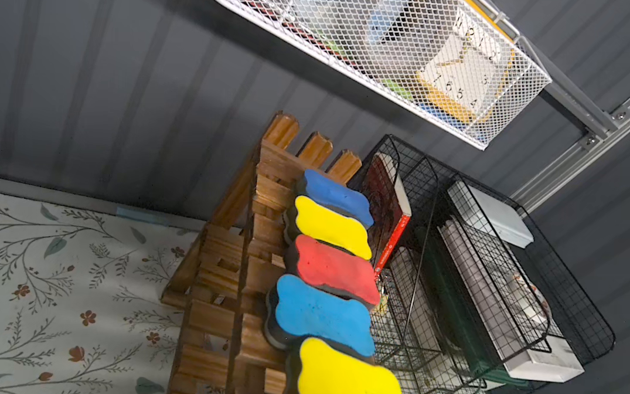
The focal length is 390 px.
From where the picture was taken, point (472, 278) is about 666 mm away.
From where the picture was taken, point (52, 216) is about 487 mm away.
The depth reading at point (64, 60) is 425 mm.
